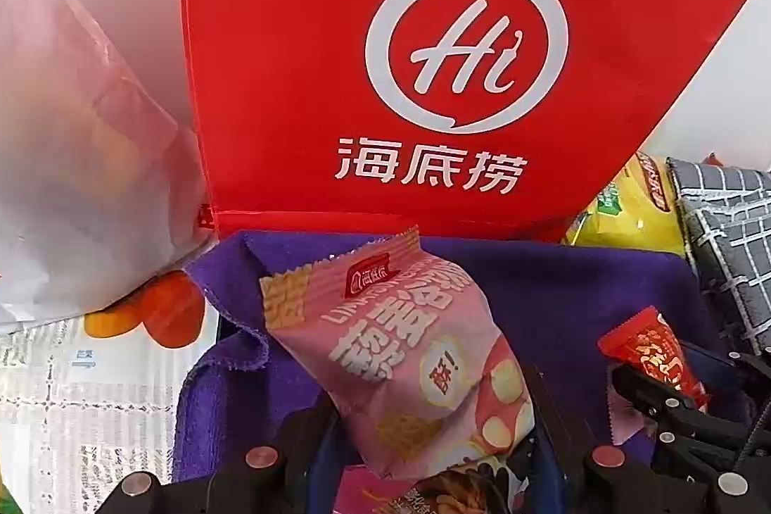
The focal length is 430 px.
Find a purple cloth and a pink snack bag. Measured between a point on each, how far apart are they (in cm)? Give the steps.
Purple cloth: at (552, 298), depth ~ 28.4 cm
Pink snack bag: at (388, 323), depth ~ 9.0 cm
Offset in the image plane ~ 9.1 cm
Depth offset = 28.4 - 9.0 = 19.4 cm
Distance = sqrt(offset in the image plane**2 + depth offset**2) = sqrt(9.1**2 + 19.4**2) = 21.4 cm
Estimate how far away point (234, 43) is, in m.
0.133
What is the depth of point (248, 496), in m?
0.063
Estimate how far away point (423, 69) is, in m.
0.162
